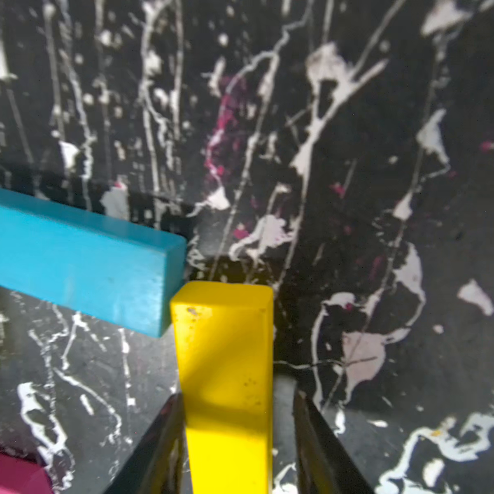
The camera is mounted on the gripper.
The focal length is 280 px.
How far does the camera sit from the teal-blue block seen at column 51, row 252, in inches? Roughly 4 inches
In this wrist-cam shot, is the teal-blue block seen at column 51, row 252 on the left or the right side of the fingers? Left
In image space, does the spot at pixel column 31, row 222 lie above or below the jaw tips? Above
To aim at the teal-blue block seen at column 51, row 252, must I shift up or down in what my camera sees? Up
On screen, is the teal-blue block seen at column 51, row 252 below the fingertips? No
